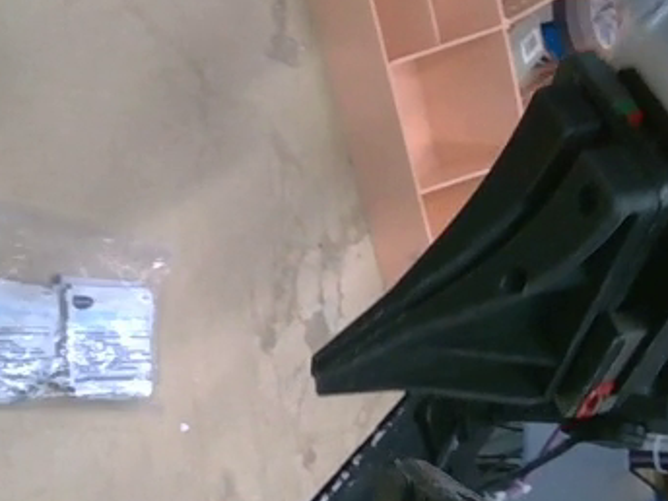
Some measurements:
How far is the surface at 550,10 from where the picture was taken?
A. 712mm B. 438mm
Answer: A.
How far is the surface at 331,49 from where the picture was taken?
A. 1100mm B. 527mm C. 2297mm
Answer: B.
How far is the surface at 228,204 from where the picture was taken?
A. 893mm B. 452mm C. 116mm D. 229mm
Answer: B.
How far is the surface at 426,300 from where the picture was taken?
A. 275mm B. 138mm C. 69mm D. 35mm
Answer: A.
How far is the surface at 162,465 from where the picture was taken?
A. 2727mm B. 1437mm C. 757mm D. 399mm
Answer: D.
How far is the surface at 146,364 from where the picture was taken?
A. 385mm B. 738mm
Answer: A.
